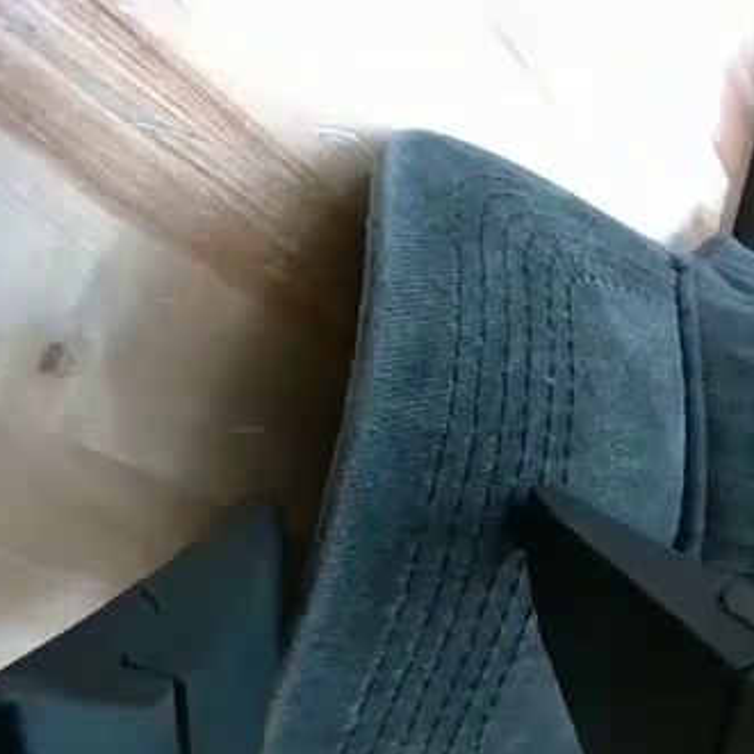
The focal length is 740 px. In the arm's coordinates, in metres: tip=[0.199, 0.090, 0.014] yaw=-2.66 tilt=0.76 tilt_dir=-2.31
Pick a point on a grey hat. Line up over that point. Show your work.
Grey hat: pixel (541, 429)
Where the gripper would land: (421, 525)
Offset right in the picture ≈ 0.015 m
Offset up in the picture ≈ 0.014 m
Picture right, in the arm's axes = (cos(yaw), sin(yaw)) = (cos(-2.66), sin(-2.66)) = (-0.886, -0.463)
Picture up, in the arm's axes = (-sin(yaw), cos(yaw)) = (0.463, -0.886)
Move = offset right × picture right + offset up × picture up = 0.015 × (-0.886, -0.463) + 0.014 × (0.463, -0.886) = (-0.007, -0.019) m
New position = tip + move = (0.199, 0.090) + (-0.007, -0.019) = (0.192, 0.071) m
Distance to move = √((-0.007)² + (-0.019)²) = 0.02025 m
Lined up to begin with (within 0.02 m)? 0.02025 ≥ 0.02, so no
